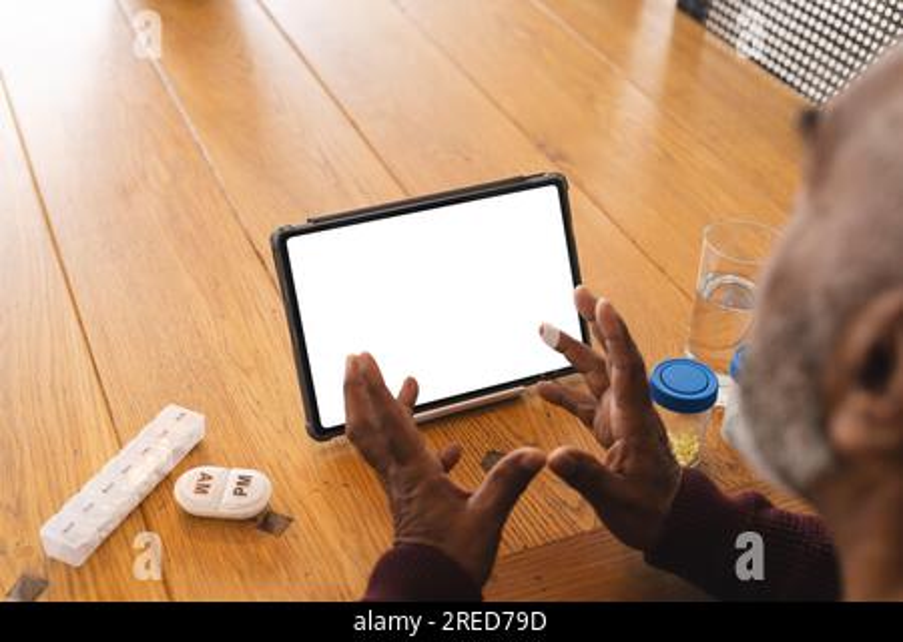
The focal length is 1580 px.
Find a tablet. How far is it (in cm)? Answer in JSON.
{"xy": [432, 295], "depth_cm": 117.6}
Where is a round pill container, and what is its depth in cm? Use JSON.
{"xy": [685, 404], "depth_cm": 112.0}
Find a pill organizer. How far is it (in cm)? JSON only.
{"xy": [121, 486], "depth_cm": 112.4}
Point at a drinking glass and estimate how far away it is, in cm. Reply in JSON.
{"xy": [727, 289], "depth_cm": 126.6}
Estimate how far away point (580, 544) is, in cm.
111.3
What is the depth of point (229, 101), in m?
1.601
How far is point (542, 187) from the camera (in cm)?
120.2
